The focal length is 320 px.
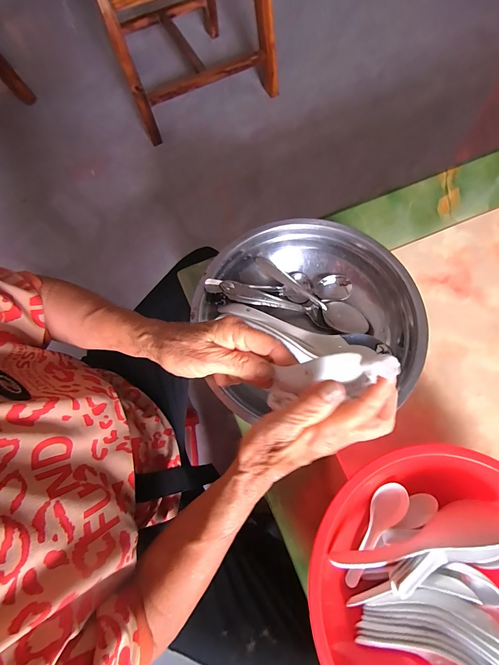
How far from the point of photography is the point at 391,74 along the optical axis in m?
1.234

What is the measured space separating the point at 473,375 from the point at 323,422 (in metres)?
0.296

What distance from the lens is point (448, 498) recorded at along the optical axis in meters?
0.347

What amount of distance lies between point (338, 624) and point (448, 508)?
163mm

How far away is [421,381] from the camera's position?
40.4cm

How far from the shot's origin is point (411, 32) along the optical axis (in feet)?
4.254

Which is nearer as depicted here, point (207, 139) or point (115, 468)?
point (115, 468)

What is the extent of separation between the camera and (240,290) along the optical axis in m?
0.397

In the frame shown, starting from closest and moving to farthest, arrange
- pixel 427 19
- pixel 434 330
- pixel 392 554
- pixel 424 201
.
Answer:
pixel 392 554, pixel 434 330, pixel 424 201, pixel 427 19

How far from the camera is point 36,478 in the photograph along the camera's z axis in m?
0.238

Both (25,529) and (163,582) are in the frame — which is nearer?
(25,529)

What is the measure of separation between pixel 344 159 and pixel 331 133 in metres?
0.150

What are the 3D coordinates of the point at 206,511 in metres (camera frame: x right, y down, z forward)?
(-0.037, 0.156, 0.275)

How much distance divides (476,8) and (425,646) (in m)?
2.452

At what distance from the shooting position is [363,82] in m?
1.243

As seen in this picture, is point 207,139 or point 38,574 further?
point 207,139

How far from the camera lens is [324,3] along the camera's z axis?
4.512 ft

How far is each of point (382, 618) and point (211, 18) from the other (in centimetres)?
186.8

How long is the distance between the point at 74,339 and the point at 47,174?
1.185 meters

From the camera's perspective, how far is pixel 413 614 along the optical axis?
30.7 cm

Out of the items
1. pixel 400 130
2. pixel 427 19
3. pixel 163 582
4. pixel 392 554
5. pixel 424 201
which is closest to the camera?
pixel 163 582

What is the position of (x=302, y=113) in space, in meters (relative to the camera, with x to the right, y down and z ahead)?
(0.204, -0.839, 1.215)

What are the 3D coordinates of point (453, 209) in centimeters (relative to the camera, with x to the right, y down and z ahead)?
(31.0, -18.7, 48.2)
